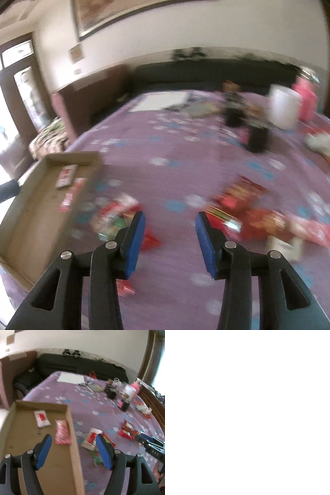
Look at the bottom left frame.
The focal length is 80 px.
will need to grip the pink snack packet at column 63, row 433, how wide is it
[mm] About 38 mm.
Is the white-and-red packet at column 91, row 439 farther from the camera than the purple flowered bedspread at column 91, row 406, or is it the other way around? The purple flowered bedspread.
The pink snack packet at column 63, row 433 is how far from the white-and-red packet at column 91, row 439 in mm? About 85 mm.
